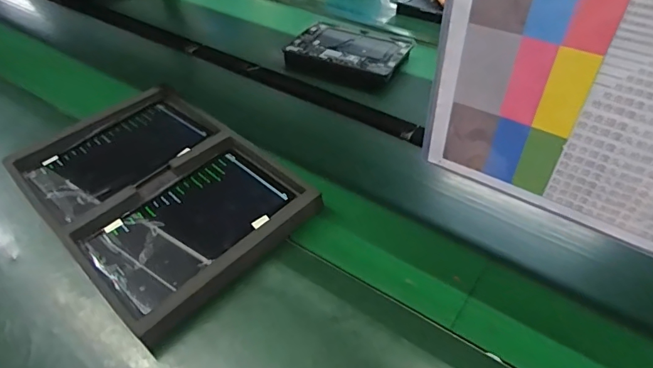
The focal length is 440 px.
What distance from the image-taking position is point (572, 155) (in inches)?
11.96

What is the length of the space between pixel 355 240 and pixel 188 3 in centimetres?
95.8

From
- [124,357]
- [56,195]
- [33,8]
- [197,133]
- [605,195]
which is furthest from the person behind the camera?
[33,8]

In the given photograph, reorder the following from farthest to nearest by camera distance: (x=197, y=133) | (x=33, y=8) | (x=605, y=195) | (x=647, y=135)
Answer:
(x=33, y=8) → (x=197, y=133) → (x=605, y=195) → (x=647, y=135)

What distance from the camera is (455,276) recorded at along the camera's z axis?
59.1cm

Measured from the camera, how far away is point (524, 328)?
533 millimetres

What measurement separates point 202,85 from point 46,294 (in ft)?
1.85

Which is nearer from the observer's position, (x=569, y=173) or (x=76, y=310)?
(x=569, y=173)

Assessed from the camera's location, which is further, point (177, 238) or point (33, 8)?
point (33, 8)

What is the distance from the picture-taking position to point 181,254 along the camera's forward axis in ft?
1.95

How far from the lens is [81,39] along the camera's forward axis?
125.3 centimetres

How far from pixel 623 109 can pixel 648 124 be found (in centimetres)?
1.7

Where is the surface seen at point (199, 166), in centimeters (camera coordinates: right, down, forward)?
(-19.9, -2.8, 70.1)

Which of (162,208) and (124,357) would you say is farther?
(162,208)

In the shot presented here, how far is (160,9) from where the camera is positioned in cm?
127.2

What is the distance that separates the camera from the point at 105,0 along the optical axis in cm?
127.2

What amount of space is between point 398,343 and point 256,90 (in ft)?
2.11

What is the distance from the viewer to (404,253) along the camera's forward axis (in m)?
0.62

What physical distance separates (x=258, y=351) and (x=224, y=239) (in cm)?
16.2

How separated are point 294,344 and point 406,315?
5.59 inches

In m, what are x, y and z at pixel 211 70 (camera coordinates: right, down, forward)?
(-0.257, -0.252, 1.003)

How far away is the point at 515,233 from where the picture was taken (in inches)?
24.57

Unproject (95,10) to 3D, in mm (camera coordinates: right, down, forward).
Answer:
(-629, -471, 1242)
